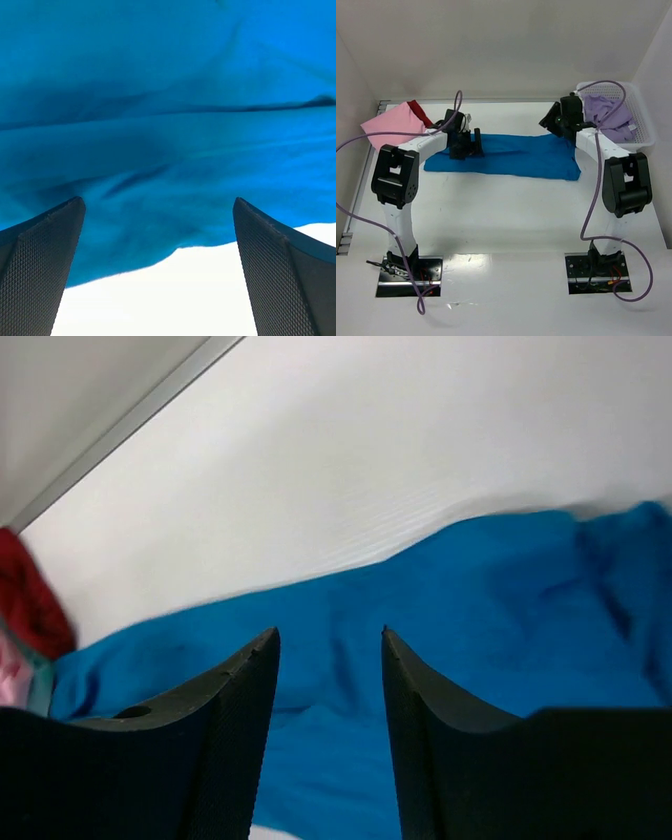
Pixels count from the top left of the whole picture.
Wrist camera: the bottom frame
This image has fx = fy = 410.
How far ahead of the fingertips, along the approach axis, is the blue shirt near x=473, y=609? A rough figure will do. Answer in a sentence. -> To be level with the blue shirt near x=473, y=609, the gripper must still advance 6 centimeters.
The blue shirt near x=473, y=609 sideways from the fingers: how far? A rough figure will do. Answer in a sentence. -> The TCP must translate sideways to align with the blue shirt near x=473, y=609, by 8 centimeters to the right.
